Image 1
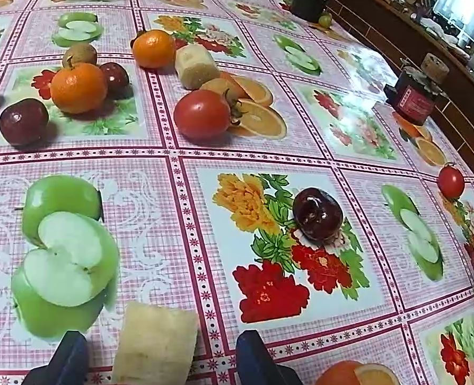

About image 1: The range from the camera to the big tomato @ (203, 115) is 0.189 m.
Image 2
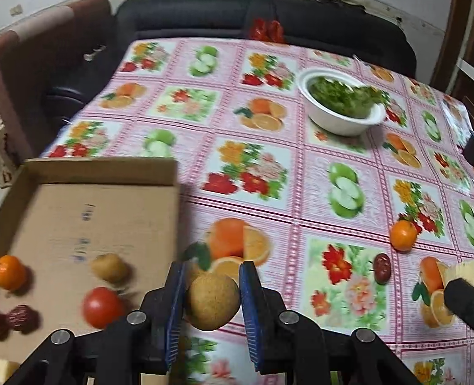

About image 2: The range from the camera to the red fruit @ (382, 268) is 0.213 m.
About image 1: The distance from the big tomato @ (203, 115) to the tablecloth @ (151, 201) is 0.062 m.
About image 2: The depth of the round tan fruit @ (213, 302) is 0.103 m.
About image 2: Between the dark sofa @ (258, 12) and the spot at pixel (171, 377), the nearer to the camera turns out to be the spot at pixel (171, 377).
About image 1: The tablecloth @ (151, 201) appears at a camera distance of 0.163 m.
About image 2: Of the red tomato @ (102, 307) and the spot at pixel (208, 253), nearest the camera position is the red tomato @ (102, 307).
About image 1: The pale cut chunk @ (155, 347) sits 0.092 m from the camera.
